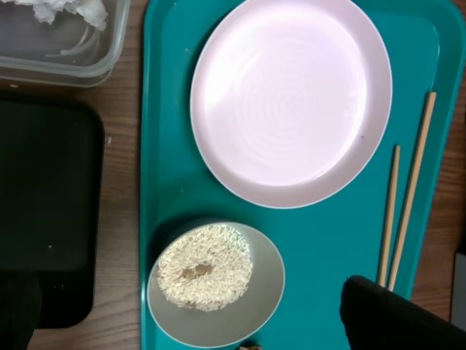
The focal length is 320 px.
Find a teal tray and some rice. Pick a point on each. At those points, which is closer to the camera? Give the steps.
Teal tray: pixel (325, 233), depth ≈ 33.0 cm
Rice: pixel (205, 262), depth ≈ 29.1 cm
Comparison: 29.1 < 33.0
Closer: rice
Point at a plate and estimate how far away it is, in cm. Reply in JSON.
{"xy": [291, 103], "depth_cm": 28.5}
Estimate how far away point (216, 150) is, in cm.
27.8
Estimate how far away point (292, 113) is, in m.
0.29
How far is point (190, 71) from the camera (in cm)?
26.6
